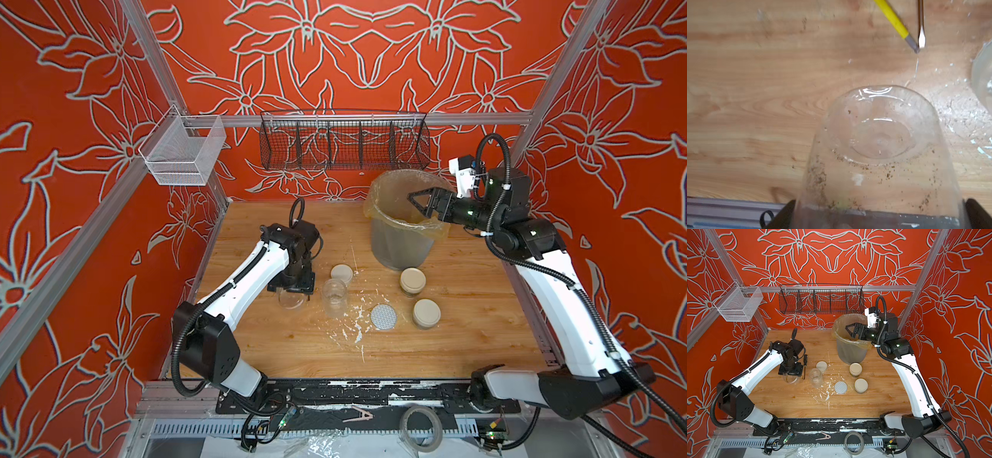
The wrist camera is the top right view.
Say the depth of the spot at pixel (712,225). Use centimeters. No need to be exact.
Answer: It's about 44 cm away.
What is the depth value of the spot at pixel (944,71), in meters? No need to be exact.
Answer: The camera is 0.19 m from the spot at pixel (944,71).
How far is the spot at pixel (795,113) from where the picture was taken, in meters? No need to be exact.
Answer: It's 0.27 m away.
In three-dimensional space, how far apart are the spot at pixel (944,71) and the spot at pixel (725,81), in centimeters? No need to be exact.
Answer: That's roughly 27 cm.
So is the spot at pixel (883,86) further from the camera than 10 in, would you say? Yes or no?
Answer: no
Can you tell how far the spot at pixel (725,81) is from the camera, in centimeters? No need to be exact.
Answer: It's roughly 28 cm from the lens.
